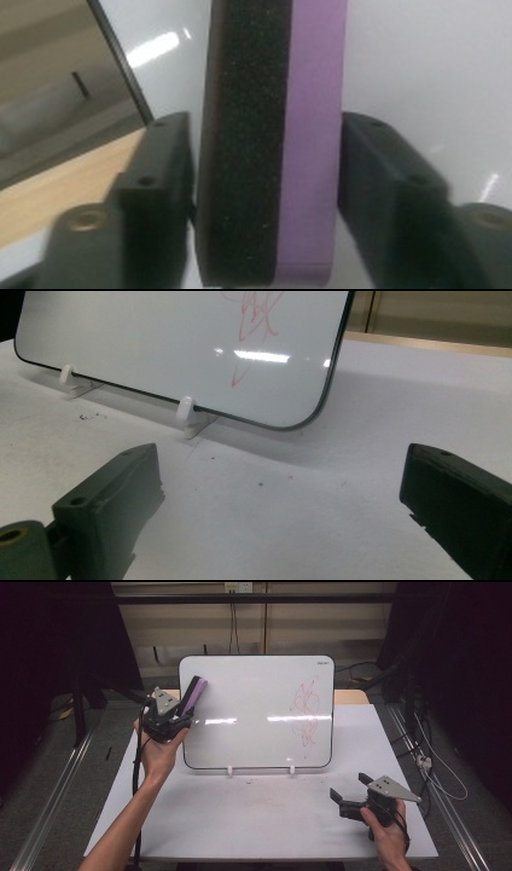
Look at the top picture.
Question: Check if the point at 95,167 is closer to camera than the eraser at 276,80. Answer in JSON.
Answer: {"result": false}

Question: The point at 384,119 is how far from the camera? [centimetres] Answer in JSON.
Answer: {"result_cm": 15.1}

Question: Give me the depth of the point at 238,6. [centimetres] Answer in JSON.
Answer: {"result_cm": 8.9}

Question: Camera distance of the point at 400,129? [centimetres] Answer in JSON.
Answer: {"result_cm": 15.2}

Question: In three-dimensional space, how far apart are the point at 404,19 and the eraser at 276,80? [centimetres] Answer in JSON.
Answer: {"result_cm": 8.3}

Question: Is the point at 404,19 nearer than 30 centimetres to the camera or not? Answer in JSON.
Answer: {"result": true}

